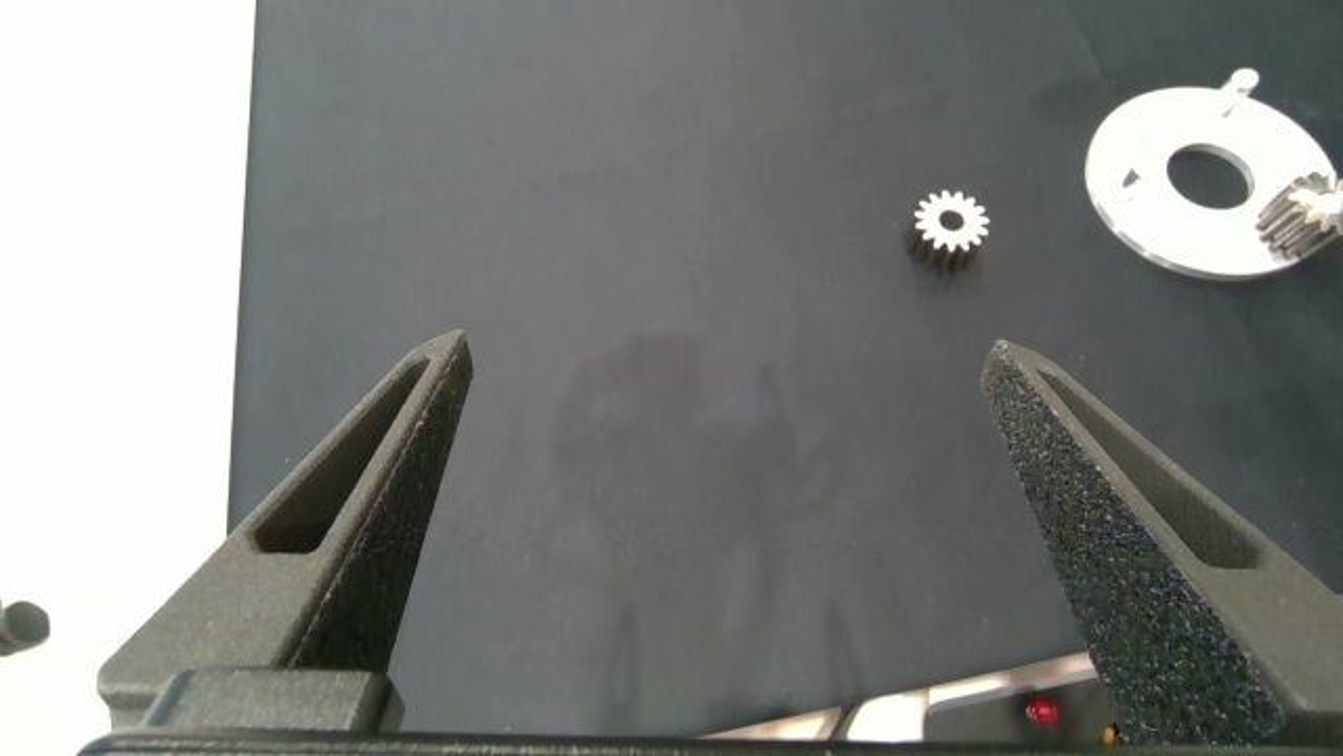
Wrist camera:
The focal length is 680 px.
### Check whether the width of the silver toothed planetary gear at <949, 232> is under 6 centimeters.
yes

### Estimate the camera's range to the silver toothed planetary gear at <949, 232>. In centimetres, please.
39.8

